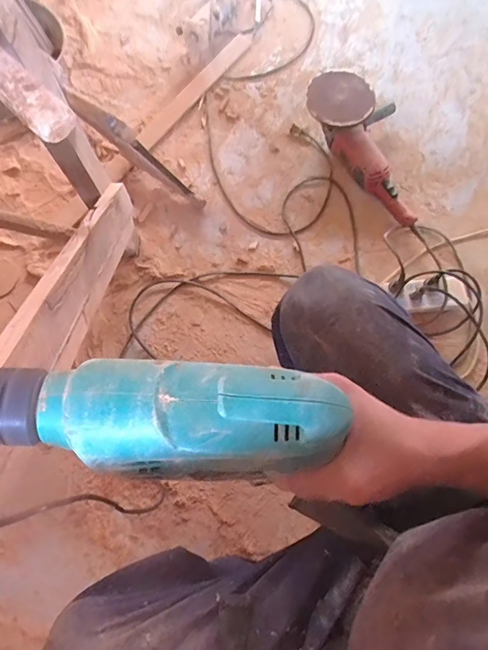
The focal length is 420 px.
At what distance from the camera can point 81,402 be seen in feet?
0.681

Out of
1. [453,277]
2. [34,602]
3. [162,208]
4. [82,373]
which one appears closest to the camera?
[82,373]

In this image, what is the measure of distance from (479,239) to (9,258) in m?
1.174

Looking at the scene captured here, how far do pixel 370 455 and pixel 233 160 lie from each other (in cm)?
104.0

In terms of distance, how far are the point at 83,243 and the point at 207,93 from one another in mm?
799

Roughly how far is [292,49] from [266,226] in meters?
0.596

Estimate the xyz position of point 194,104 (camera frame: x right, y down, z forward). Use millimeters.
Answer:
(-143, -629, 1201)

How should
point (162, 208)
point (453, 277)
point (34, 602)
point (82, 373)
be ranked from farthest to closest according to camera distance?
point (162, 208), point (453, 277), point (34, 602), point (82, 373)

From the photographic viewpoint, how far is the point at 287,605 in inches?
17.06

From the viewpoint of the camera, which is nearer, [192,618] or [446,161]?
[192,618]

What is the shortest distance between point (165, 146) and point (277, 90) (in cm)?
35.6

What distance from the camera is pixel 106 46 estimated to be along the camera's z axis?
127.4 centimetres

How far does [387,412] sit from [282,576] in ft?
0.833

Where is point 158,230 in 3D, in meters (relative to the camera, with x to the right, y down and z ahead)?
(-0.222, -0.246, 1.094)

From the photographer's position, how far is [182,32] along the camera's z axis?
1228 millimetres

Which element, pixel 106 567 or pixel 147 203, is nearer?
pixel 106 567

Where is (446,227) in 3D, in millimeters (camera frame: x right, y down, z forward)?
(519, -251, 1079)

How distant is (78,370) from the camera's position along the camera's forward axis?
0.715 feet

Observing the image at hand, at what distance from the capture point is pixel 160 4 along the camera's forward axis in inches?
51.52

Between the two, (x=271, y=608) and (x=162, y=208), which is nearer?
(x=271, y=608)

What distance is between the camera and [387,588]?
1.096 feet

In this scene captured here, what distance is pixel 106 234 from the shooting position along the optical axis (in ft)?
2.439

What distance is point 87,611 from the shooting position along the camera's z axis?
44.3 centimetres
